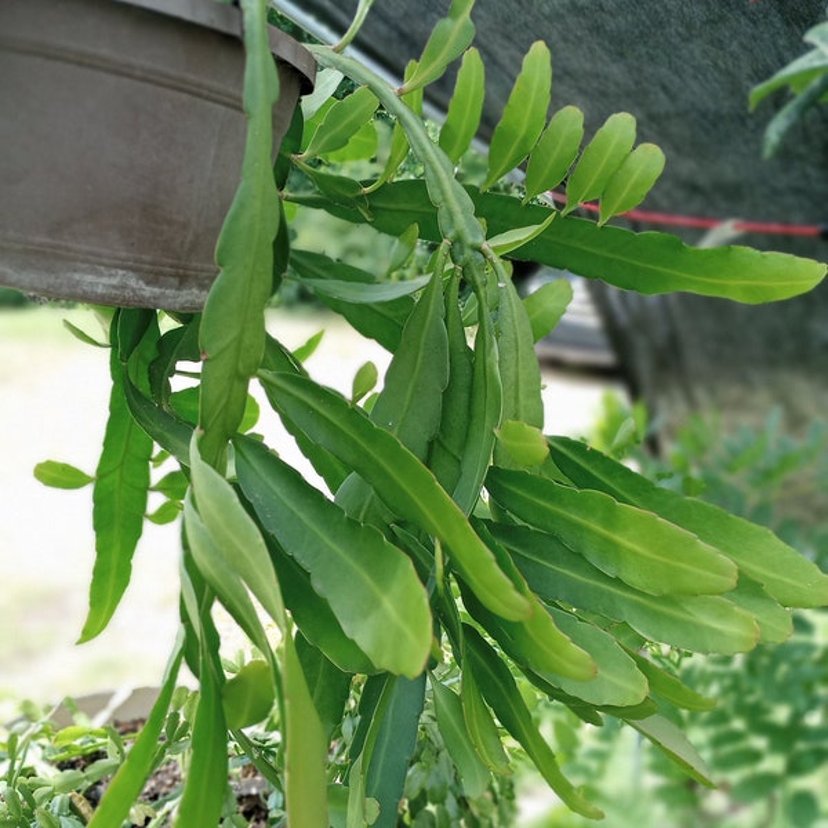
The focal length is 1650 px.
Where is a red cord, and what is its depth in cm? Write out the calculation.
Location: (707, 222)
Endpoints: (549, 195), (825, 233)
Span in the image = √((825 − 549)² + (233 − 195)²) = 279 px
Real span ≈ 20.2 cm
Depth = focal length × real span / span in the image = 1650 × 20.2 / 279 = 119.5 cm
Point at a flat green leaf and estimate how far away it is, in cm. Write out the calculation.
Location: (119, 493)
Endpoints: (94, 636), (133, 313)
Span in the image = √((133 − 94)² + (636 − 313)²) = 325 px
Real span ≈ 18.0 cm
Depth = focal length × real span / span in the image = 1650 × 18.0 / 325 = 91.4 cm
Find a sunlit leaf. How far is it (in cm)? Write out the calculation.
Location: (609, 247)
Endpoints: (327, 206), (816, 284)
Span in the image = √((816 − 327)² + (284 − 206)²) = 495 px
Real span ≈ 25.1 cm
Depth = focal length × real span / span in the image = 1650 × 25.1 / 495 = 83.7 cm
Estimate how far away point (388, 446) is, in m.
0.733
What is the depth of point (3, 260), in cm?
76.0
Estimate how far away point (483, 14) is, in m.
0.935
